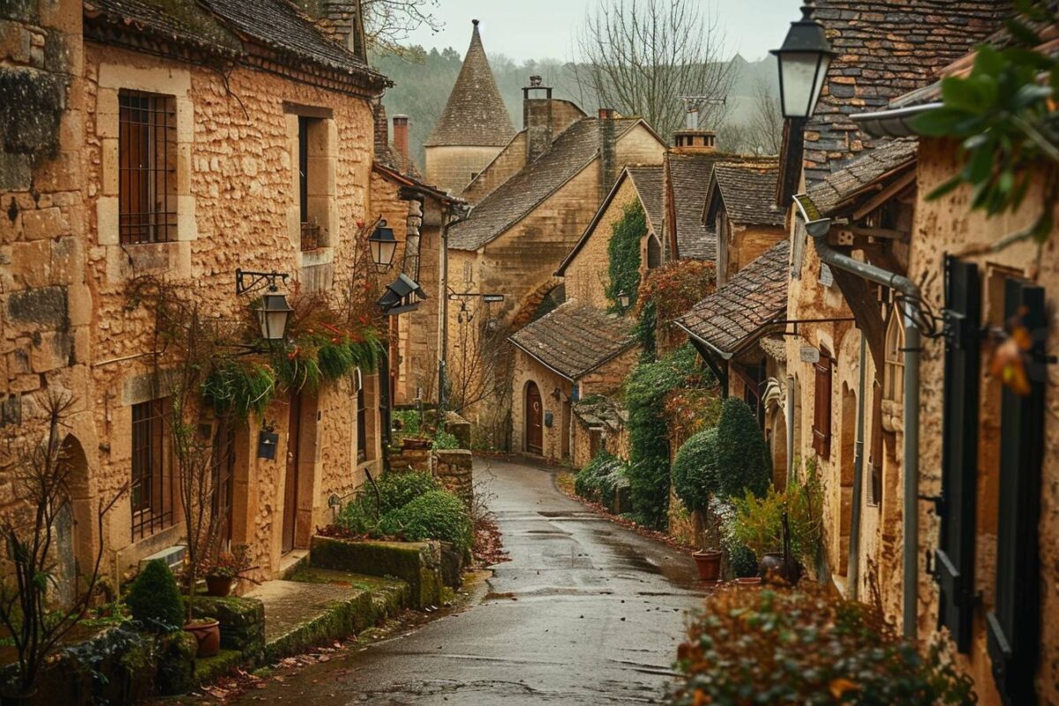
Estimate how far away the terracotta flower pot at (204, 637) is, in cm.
1016.4
